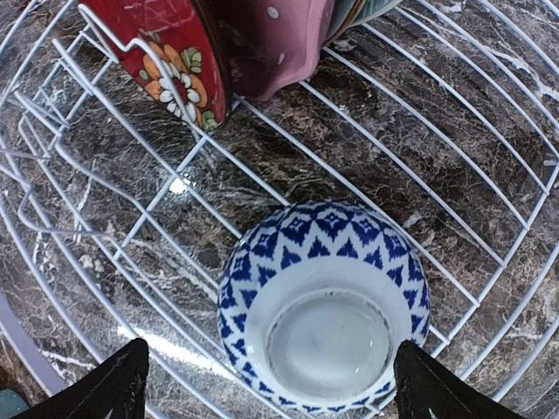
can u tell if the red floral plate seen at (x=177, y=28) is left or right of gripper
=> Left.
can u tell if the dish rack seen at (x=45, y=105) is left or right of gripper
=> Left.
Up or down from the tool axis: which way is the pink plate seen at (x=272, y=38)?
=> Up.
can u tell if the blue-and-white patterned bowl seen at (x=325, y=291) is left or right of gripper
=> Right.
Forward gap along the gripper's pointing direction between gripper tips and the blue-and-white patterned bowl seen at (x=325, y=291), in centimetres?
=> 2.0 centimetres.
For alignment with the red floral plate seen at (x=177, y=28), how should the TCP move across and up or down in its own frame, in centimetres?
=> Left by 4.4 centimetres, up by 11.3 centimetres.
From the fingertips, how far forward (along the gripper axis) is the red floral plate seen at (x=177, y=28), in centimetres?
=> 7.8 centimetres.
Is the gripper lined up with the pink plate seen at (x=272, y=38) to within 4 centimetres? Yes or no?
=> No.
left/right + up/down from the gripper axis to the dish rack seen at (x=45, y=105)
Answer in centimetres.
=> Left by 22.2 centimetres, up by 8.4 centimetres.
